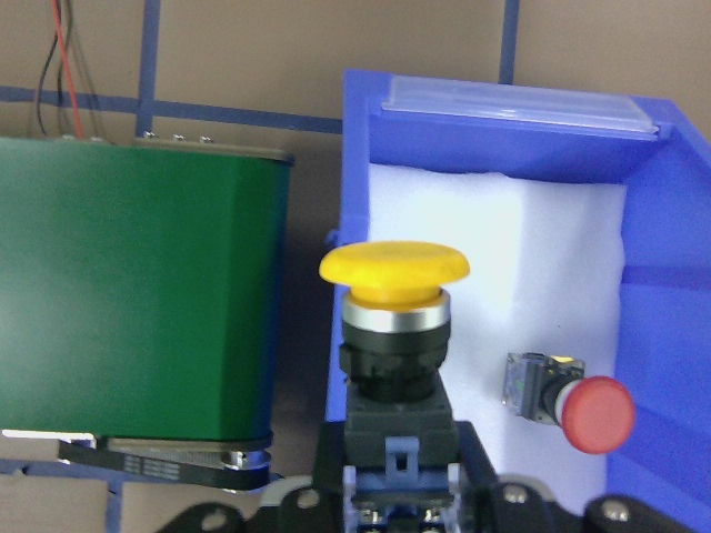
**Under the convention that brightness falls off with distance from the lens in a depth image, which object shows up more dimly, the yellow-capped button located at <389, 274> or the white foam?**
the white foam

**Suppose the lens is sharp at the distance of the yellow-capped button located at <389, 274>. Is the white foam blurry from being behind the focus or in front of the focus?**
behind the focus

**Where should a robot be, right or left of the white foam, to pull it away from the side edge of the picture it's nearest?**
left

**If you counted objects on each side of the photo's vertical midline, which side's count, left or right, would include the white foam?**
right

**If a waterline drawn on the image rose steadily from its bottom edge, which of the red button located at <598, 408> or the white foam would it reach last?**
the white foam

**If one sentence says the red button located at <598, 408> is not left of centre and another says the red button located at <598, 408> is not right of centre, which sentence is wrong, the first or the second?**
the second

